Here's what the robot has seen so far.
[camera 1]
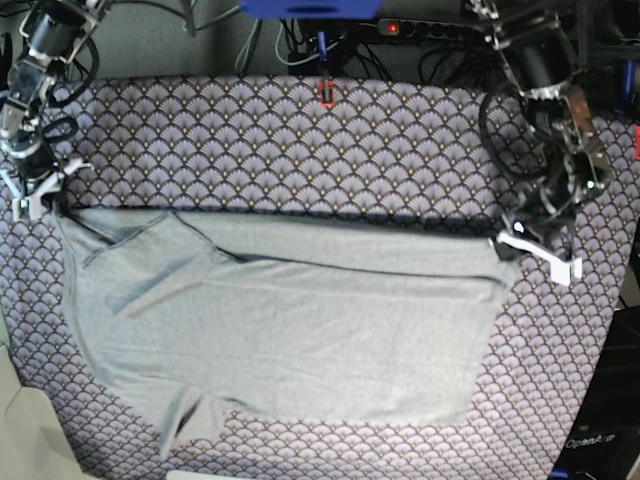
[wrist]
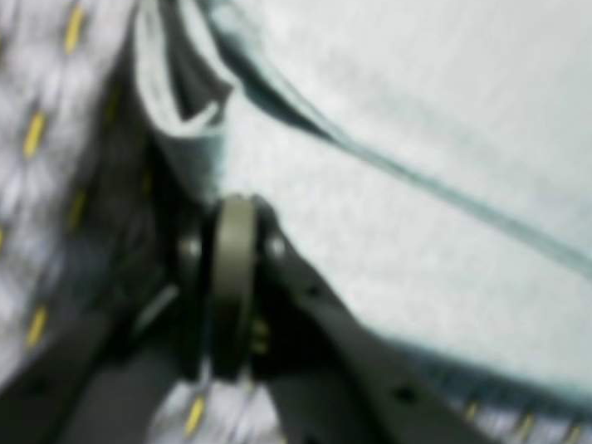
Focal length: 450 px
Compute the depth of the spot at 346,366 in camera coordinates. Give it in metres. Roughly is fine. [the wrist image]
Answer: Around 0.07 metres
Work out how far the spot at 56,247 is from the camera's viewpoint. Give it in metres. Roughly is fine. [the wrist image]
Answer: Around 0.13 metres
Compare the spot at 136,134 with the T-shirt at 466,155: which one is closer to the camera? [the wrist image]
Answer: The spot at 136,134
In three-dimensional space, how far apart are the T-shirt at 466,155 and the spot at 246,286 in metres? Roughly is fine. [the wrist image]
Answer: Around 0.16 metres
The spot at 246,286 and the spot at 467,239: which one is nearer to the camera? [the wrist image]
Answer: The spot at 246,286
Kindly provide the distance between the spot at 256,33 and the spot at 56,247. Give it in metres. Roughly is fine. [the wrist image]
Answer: Around 0.10 metres
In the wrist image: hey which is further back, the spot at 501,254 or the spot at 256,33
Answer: The spot at 501,254
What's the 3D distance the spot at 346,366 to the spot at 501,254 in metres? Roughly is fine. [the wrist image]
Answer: Around 0.18 metres
